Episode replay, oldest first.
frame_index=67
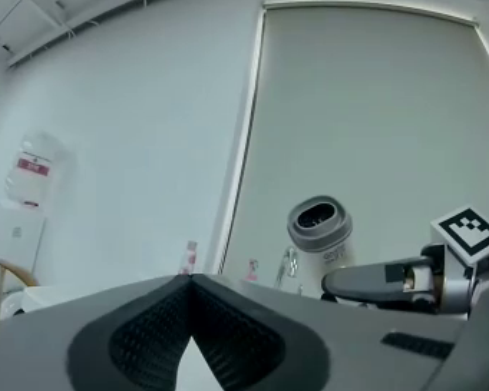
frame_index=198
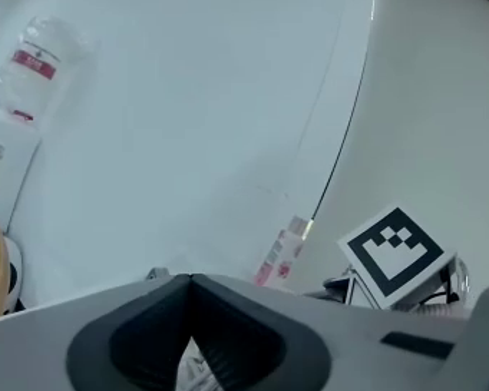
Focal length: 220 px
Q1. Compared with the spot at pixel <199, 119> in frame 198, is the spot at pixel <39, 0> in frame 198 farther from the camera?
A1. Yes.

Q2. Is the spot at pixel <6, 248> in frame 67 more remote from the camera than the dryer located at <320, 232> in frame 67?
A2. Yes.

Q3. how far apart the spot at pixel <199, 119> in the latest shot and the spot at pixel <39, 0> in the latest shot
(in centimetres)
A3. 223 centimetres.

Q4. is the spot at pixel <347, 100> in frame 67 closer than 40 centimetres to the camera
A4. No.

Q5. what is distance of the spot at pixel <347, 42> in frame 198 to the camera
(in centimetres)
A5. 55 centimetres.

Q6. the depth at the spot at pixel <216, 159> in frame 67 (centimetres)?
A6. 88 centimetres.

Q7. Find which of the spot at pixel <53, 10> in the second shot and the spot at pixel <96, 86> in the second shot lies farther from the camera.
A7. The spot at pixel <53, 10> in the second shot.

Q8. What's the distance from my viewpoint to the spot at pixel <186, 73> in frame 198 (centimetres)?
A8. 61 centimetres.

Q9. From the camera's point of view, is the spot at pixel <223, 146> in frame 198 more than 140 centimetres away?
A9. No.

